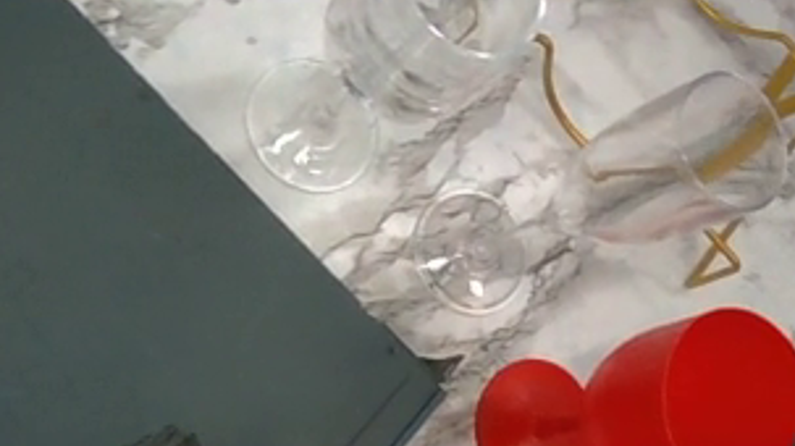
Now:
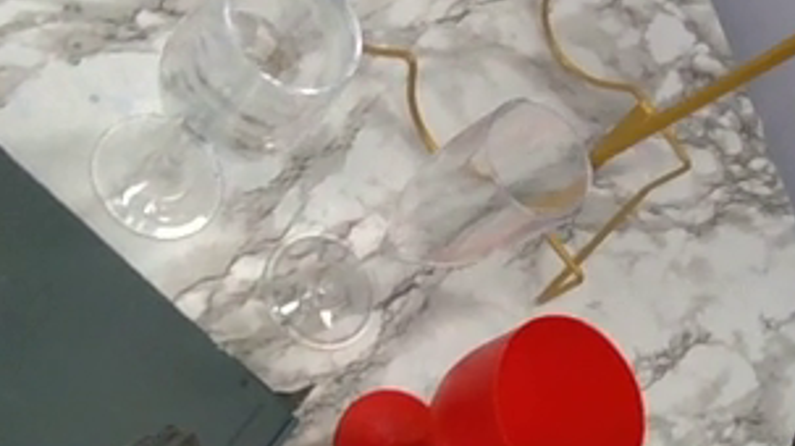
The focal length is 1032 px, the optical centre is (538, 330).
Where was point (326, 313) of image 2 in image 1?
[476, 278]
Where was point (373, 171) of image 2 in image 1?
[532, 126]
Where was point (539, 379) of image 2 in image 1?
[707, 373]
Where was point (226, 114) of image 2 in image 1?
[390, 69]
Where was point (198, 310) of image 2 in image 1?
[346, 269]
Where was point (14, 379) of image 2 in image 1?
[164, 338]
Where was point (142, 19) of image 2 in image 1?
out of view
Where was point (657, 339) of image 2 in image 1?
out of view
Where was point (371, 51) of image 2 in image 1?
out of view
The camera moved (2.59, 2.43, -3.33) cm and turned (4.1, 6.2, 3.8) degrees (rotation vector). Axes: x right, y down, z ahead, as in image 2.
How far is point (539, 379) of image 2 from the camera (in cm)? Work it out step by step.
In image 1: (707, 373)
Lens distortion: small
Without the rotation = (707, 373) rotated by (-4.1, -6.2, -3.8) degrees = (599, 439)
Parallax in x = 599 − 539 = 60 px
Pixels from centre = 599 − 538 = 61 px
Depth = (focal length × move right − pixels from centre × move ahead) / parallax = (1032 × 2.59 − 61 × (-3.33)) / 60 = (2672.88 − (-203.13)) / 60 = 2876.01 / 60 = 47.9 cm
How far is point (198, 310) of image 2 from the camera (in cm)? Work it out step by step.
In image 1: (346, 269)
Lens distortion: small
Without the rotation = (346, 269) rotated by (-4.1, -6.2, -3.8) degrees = (227, 359)
Parallax in y = 359 − 310 = 49 px
Pixels from centre = 359 − 330 = 29 px
Depth = (focal length × move down − pixels from centre × move ahead) / parallax = (1032 × 2.43 − 29 × (-3.33)) / 49 = (2507.76 − (-96.57)) / 49 = 2604.33 / 49 = 53.1 cm
